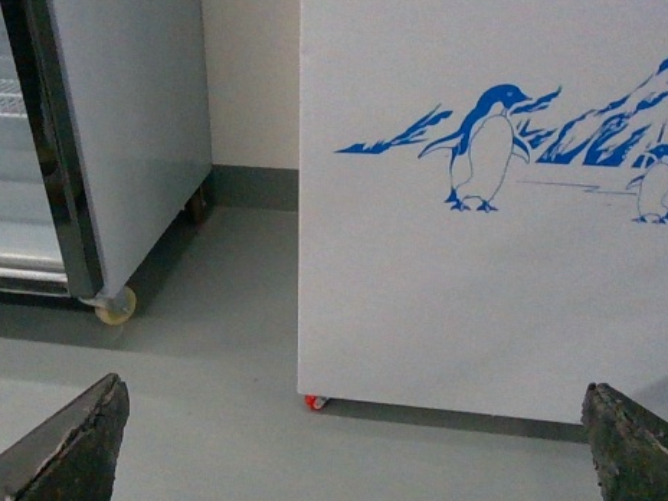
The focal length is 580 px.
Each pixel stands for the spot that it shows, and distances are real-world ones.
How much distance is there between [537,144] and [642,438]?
0.465 meters

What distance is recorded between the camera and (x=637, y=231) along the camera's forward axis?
54.2 centimetres

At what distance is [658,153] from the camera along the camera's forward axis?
50.6cm

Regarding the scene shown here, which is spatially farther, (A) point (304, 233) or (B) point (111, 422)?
(A) point (304, 233)

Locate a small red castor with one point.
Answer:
(316,402)

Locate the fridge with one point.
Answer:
(493, 316)

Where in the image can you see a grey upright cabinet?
(117,98)

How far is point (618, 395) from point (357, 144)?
0.451m

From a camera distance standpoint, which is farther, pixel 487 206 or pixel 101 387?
pixel 487 206

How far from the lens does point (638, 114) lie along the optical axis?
494mm

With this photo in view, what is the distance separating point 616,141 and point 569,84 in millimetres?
67

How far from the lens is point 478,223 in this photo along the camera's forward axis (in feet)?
1.792

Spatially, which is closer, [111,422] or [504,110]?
[111,422]

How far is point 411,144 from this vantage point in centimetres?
52.6

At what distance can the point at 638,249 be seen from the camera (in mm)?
549

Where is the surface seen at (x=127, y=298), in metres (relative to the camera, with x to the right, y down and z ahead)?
(-0.359, 0.084, 0.976)

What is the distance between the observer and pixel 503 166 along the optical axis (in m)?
0.527

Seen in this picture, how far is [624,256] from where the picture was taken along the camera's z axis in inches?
21.81

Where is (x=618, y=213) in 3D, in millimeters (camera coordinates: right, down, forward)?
(258, -33, 536)
